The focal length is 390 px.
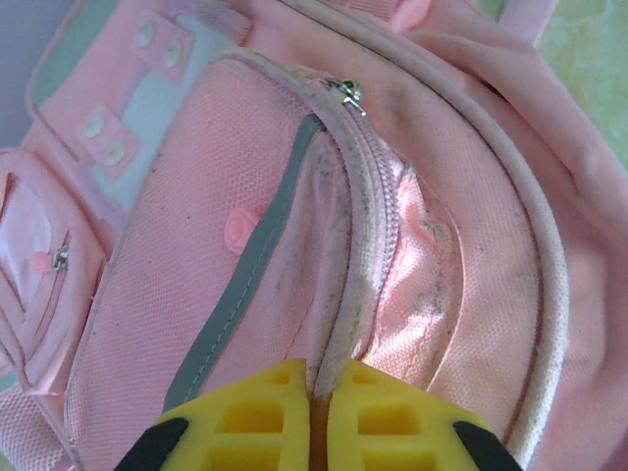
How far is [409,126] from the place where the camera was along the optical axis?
0.132m

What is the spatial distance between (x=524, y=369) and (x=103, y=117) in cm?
23.2

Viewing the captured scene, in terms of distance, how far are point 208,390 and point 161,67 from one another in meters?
0.162

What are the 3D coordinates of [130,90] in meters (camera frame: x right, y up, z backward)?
(-0.100, 0.079, -0.209)

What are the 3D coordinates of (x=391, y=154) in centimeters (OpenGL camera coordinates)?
(2.0, 2.1, -10.0)

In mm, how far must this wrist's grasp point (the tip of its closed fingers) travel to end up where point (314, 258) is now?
25

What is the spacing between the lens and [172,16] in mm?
201

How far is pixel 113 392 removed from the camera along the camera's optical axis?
172 mm

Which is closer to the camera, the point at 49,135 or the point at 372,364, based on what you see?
the point at 372,364

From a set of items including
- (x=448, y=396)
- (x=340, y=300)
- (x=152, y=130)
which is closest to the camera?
(x=340, y=300)

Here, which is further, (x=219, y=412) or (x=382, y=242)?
(x=382, y=242)

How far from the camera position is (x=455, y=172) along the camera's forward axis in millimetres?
123

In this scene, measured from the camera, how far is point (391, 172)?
0.096 m

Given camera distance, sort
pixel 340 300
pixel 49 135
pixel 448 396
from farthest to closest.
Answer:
pixel 49 135
pixel 448 396
pixel 340 300

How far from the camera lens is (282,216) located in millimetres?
117

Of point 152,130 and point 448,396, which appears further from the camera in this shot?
point 152,130

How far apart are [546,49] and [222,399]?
23.8cm

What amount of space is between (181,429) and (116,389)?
133 mm

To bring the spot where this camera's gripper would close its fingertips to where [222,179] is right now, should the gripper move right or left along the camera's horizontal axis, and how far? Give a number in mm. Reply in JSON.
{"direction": "left", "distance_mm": 34}

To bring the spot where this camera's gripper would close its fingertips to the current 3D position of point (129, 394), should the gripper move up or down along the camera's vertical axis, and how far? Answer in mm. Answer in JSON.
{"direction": "down", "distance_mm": 39}

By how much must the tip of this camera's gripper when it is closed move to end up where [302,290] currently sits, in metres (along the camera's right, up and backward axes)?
(-0.004, 0.014, -0.012)

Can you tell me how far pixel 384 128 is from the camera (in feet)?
0.438

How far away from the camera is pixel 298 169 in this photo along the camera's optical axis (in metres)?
0.112

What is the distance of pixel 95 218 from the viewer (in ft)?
0.690

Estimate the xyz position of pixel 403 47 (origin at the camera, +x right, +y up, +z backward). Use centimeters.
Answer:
(3.4, 7.1, -14.5)

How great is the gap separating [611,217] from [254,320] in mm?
122

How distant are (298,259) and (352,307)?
0.106ft
